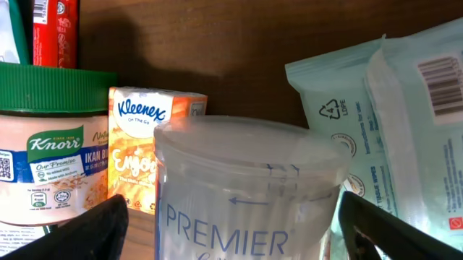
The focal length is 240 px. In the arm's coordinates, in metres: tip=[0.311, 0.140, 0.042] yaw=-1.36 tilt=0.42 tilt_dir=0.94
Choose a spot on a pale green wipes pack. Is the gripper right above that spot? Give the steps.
Pale green wipes pack: at (325, 76)
Where the gripper would land: (228, 215)
Error right in the picture ≈ 0.037 m
Error up in the picture ≈ 0.059 m
Picture right, in the arm's axes = (cos(yaw), sin(yaw)) = (cos(-1.36), sin(-1.36)) = (0.209, -0.978)
Picture up, in the arm's axes = (-sin(yaw), cos(yaw)) = (0.978, 0.209)
Move = error right · picture right + error up · picture up = 0.037 · (0.209, -0.978) + 0.059 · (0.978, 0.209) = (0.065, -0.024) m
Goal = tip + move = (0.311, 0.140) + (0.065, -0.024) = (0.376, 0.116) m
Distance to move = √(0.065² + (-0.024)²) = 0.069 m
Lined up (within 0.02 m)? 0.069 ≥ 0.02, so no
